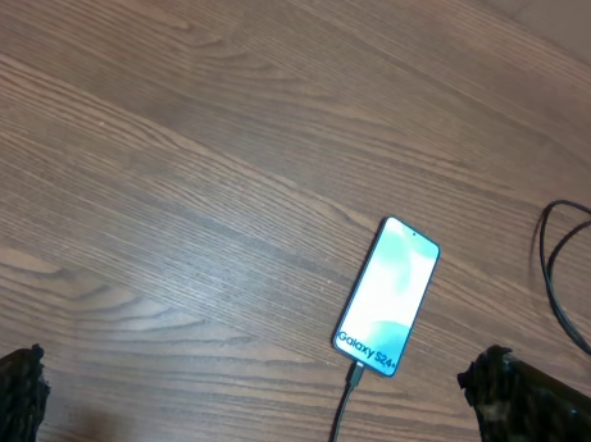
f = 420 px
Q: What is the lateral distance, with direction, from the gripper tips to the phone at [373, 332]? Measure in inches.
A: right 5.2
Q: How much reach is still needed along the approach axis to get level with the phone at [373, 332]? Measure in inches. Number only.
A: 10.3
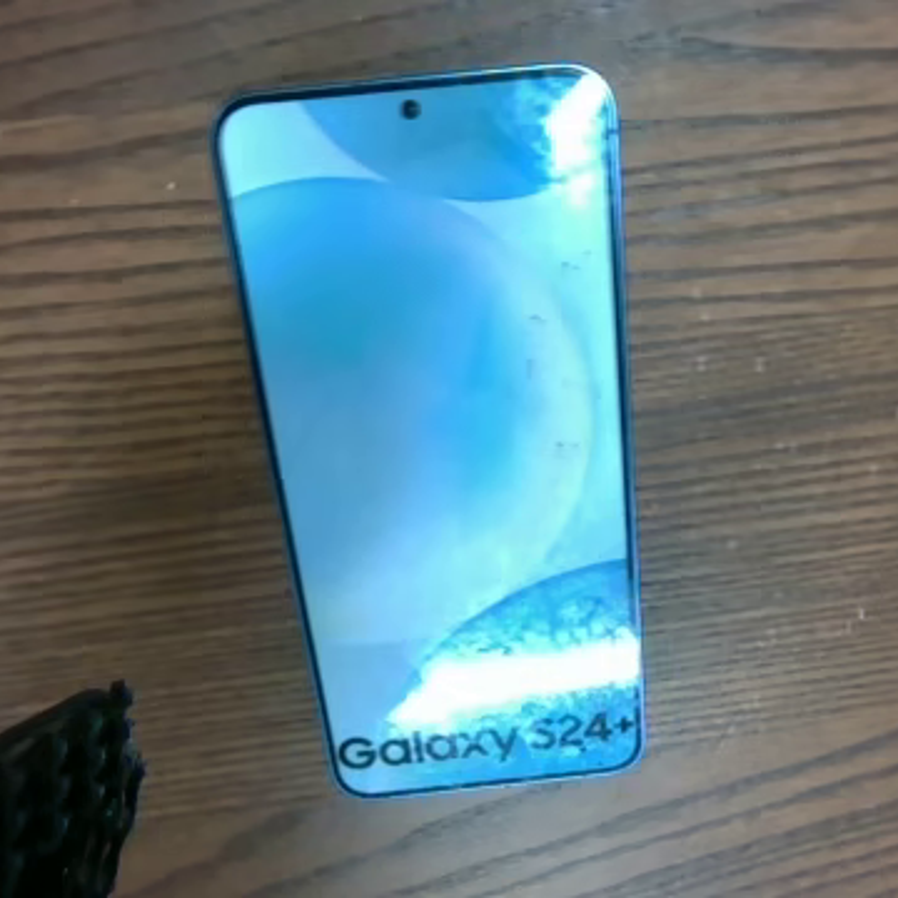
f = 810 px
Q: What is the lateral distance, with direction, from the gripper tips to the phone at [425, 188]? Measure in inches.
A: left 0.7
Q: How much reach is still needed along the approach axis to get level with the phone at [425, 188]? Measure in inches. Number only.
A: 3.5
